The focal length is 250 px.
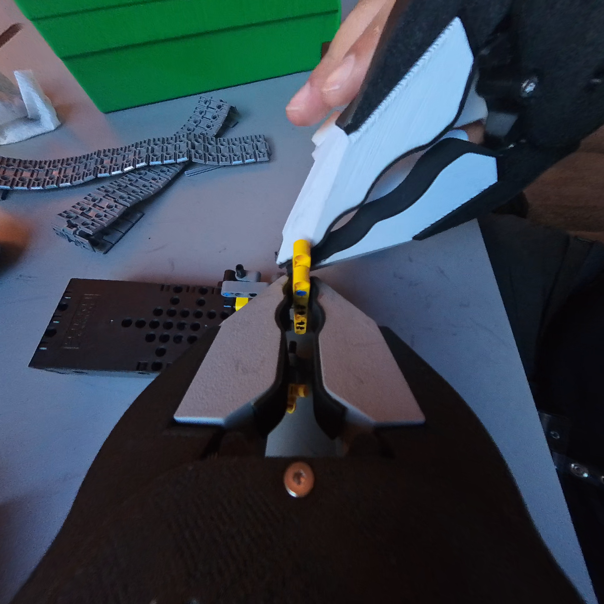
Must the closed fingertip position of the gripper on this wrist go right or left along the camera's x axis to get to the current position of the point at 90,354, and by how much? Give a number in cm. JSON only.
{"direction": "left", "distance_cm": 11.8}

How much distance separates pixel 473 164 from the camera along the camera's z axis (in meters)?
0.104

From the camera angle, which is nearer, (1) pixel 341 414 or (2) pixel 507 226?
(1) pixel 341 414

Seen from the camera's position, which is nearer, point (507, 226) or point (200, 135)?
point (200, 135)

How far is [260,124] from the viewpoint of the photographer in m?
0.276

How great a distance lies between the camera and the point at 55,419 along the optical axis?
0.154m

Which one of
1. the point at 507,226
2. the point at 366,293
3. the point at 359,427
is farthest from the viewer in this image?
the point at 507,226

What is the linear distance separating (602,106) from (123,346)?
0.784 feet

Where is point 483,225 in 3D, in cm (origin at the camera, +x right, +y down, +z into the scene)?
(22.0, -9.3, 30.7)

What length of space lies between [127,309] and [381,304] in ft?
0.550

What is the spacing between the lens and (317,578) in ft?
0.127

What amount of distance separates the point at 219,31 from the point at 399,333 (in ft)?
1.126

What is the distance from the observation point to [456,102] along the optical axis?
0.087 metres

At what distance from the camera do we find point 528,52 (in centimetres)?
7.9

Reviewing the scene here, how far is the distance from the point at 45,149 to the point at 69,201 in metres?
0.089

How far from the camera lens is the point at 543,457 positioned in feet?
0.477

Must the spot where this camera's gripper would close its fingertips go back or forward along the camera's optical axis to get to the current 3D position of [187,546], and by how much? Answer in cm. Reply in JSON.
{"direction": "back", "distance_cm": 11.1}

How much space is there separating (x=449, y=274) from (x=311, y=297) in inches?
5.14

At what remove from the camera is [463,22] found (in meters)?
0.074

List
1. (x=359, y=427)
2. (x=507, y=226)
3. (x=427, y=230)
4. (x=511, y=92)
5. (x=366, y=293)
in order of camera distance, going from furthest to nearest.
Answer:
1. (x=507, y=226)
2. (x=366, y=293)
3. (x=427, y=230)
4. (x=511, y=92)
5. (x=359, y=427)

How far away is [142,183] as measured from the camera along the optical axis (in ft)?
0.740

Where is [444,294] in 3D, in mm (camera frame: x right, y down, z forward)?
(106, -5, 190)

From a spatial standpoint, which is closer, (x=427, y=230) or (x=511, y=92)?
(x=511, y=92)

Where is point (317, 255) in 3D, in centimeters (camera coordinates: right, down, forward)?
(0.8, -2.4, 12.8)

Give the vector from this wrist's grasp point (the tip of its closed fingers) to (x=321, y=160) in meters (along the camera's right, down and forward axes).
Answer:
(0.008, -0.042, -0.051)

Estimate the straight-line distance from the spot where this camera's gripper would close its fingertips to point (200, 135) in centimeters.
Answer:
20.0

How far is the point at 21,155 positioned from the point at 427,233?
1.263ft
